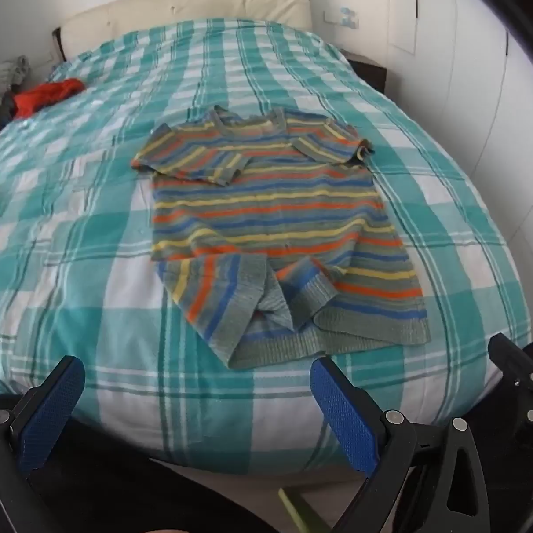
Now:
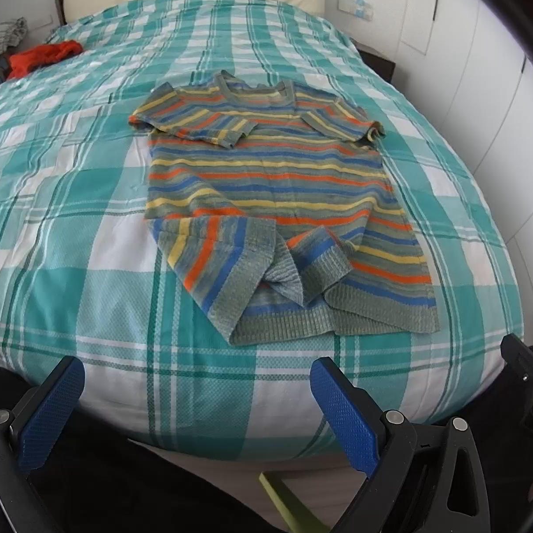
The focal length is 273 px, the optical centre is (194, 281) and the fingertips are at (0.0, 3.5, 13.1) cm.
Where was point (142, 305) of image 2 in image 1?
[153, 338]
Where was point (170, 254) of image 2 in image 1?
[174, 292]
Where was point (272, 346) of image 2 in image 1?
[268, 368]
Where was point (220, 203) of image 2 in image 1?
[217, 242]
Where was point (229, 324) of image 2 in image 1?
[227, 351]
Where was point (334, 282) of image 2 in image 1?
[321, 306]
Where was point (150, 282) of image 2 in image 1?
[159, 317]
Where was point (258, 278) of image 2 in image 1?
[251, 309]
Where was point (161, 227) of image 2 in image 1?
[165, 268]
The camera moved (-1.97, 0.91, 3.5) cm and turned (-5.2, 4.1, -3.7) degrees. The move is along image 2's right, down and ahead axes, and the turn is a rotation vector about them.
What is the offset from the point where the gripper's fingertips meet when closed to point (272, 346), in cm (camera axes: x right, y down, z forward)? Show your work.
Match in image 1: (268, 368)
Lens distortion: small
Without the rotation = (268, 368) rotated by (5.2, -4.1, 3.7) degrees = (241, 344)
Disparity in x = 241 - 272 = -31 px
Pixels from centre = 241 - 194 = 47 px
Depth = (focal length * move right - pixels from centre * move ahead) / disparity = (273 * (-1.97) - 47 * 3.5) / (-31) = (-537.81 - 164.5) / (-31) = -702.31 / (-31) = 22.7 cm
Right of the camera: about 6.8 cm
Down from the camera: about 5.6 cm
Offset = (right, down, depth) - fingertips = (6.8, 5.6, 22.7) - (0.0, 3.5, 13.1) = (6.8, 2.1, 9.6) cm
Between the fingers? no
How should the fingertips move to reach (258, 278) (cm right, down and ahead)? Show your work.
Match in image 1: (251, 309)
Lens distortion: small
Without the rotation = (251, 309) rotated by (5.2, -4.1, 3.7) degrees = (230, 287)
Disparity in x = 230 - 258 = -28 px
Pixels from centre = 230 - 194 = 36 px
Depth = (focal length * move right - pixels from centre * move ahead) / disparity = (273 * (-1.97) - 36 * 3.5) / (-28) = (-537.81 - 126) / (-28) = -663.81 / (-28) = 23.7 cm
Right of the camera = (x - centre x) * depth / focal length = (258 - 194) * 23.7 / 273 = 5.6 cm
Down from the camera = (y - centre y) * depth / focal length = (278 - 281) * 23.7 / 273 = -0.3 cm
Offset = (right, down, depth) - fingertips = (5.6, -0.3, 23.7) - (0.0, 3.5, 13.1) = (5.6, -3.8, 10.6) cm
Between the fingers? no
